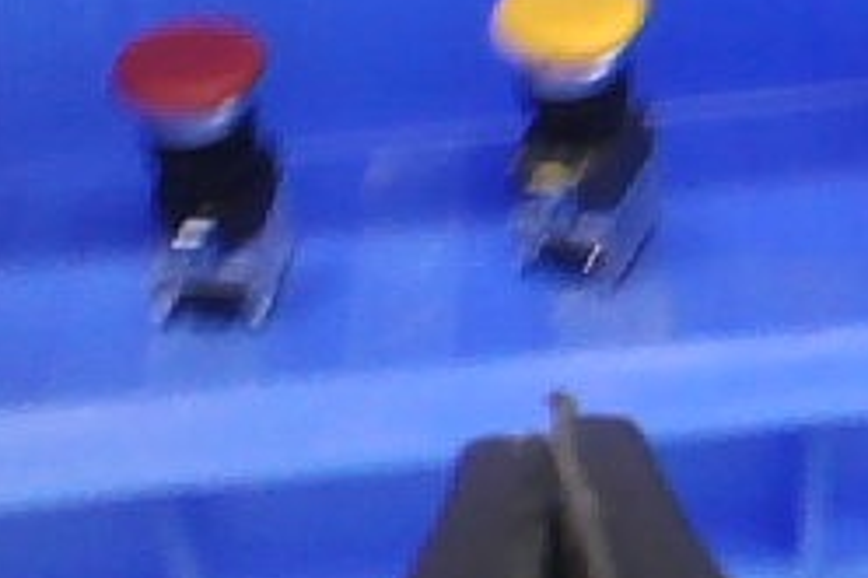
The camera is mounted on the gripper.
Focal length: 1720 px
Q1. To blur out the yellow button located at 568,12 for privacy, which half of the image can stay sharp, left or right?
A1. left

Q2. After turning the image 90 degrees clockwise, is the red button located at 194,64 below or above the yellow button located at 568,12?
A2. above

